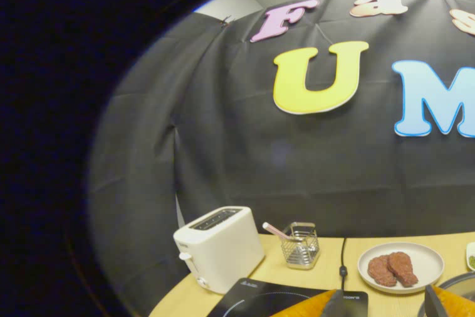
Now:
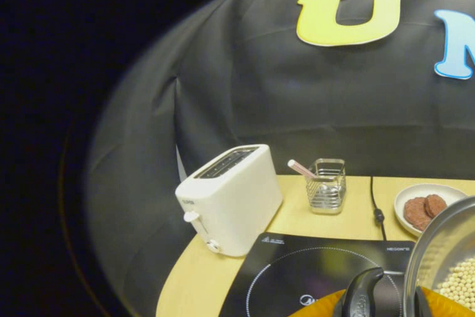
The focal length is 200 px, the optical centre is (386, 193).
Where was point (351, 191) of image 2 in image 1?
[324, 251]
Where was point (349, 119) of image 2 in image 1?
[322, 185]
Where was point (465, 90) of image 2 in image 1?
[427, 146]
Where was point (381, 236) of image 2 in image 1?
[341, 287]
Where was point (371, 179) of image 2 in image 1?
[343, 241]
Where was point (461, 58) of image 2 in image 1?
[419, 113]
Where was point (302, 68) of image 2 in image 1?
[280, 138]
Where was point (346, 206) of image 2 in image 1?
[318, 264]
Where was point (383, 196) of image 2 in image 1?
[351, 256]
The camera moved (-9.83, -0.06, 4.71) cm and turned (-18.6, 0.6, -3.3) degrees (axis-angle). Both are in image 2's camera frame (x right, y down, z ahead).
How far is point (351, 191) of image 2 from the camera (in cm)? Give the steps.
In image 1: (324, 251)
Lens distortion: too large to triangulate
Depth by eye ≈ 54.6 cm
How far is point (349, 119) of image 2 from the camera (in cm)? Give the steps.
In image 1: (322, 185)
Lens distortion: too large to triangulate
Depth by eye ≈ 52.1 cm
